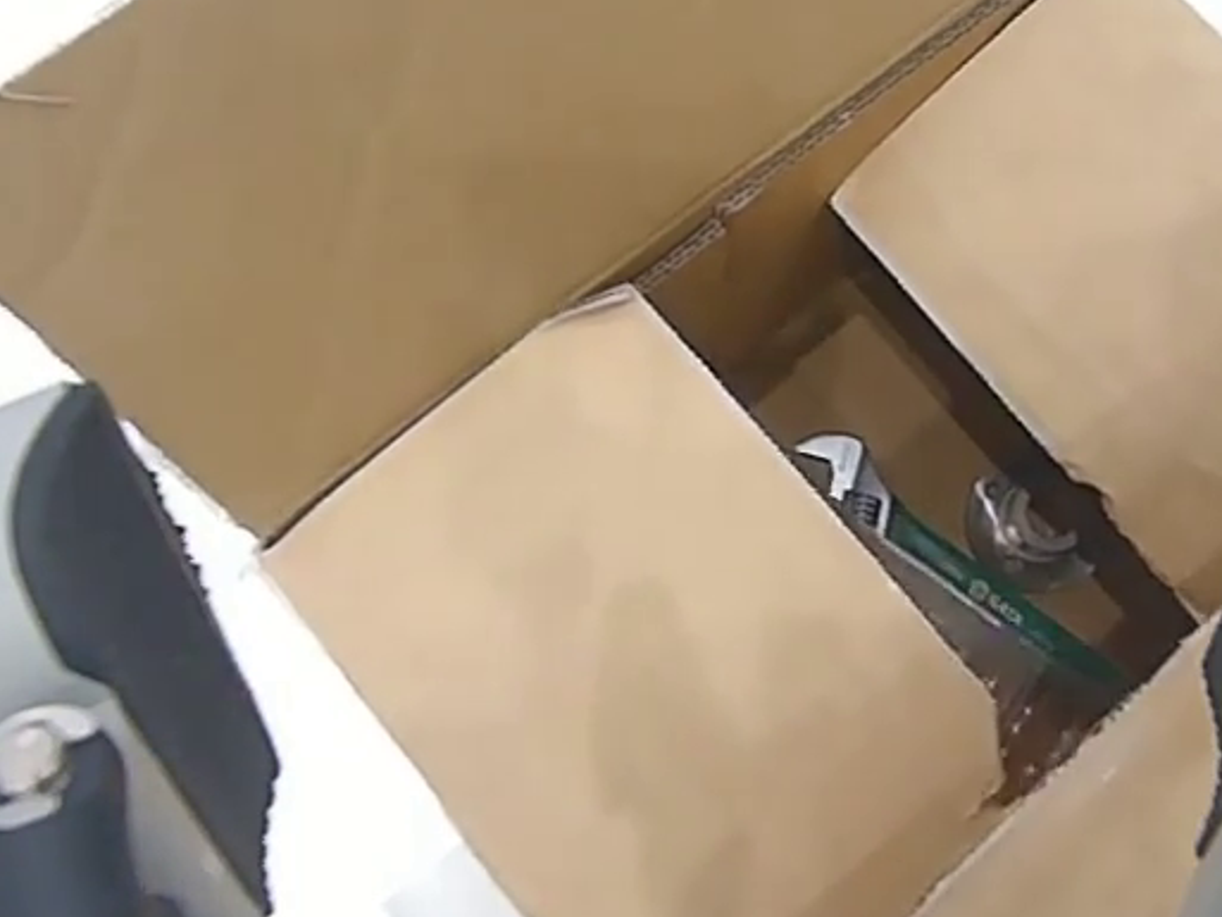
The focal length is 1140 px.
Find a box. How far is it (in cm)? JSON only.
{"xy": [725, 86], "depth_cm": 30.0}
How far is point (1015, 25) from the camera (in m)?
0.356
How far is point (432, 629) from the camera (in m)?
0.292
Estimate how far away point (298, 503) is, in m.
0.299
